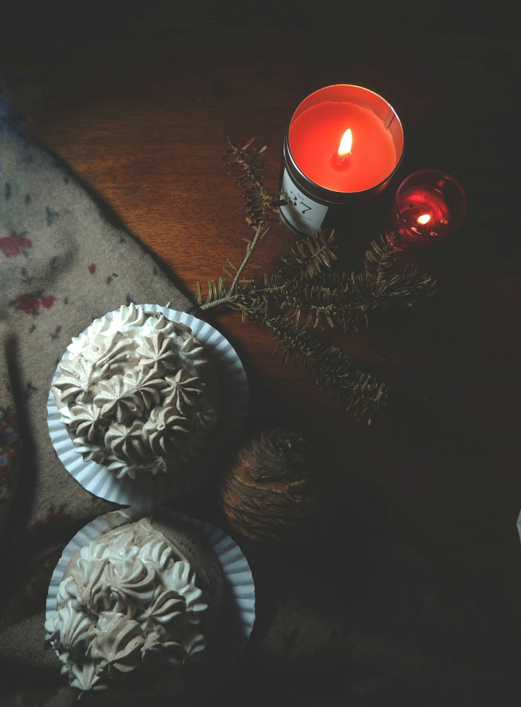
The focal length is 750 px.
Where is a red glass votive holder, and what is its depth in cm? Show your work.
Pixel: (424, 210)
Endpoints: (392, 242), (455, 179)
Size in pixels = sqrt((455 - 392)^2 + (242 - 179)^2) = 89 px
True size ≈ 5.6 cm
Depth = focal length * true size / size in pixels = 750 * 5.6 / 89 = 47.2 cm
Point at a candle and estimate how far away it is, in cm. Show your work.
Pixel: (337, 155)
Endpoints: (292, 228), (374, 92)
Size in pixels = sqrt((374 - 292)^2 + (228 - 92)^2) = 159 px
True size ≈ 9.6 cm
Depth = focal length * true size / size in pixels = 750 * 9.6 / 159 = 45.3 cm
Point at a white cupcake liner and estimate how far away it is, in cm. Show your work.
Pixel: (195, 466)
Endpoints: (88, 490), (242, 365)
Size in pixels = sqrt((242 - 88)^2 + (490 - 365)^2) = 198 px
True size ≈ 11.8 cm
Depth = focal length * true size / size in pixels = 750 * 11.8 / 198 = 44.7 cm
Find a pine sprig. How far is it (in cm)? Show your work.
Pixel: (315, 292)
Endpoints: (224, 157), (387, 396)
Size in pixels = sqrt((387 - 224)^2 + (396 - 157)^2) = 289 px
True size ≈ 17.3 cm
Depth = focal length * true size / size in pixels = 750 * 17.3 / 289 = 44.9 cm
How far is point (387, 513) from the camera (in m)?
0.470
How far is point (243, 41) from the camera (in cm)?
49.7
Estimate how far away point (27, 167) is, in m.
0.484
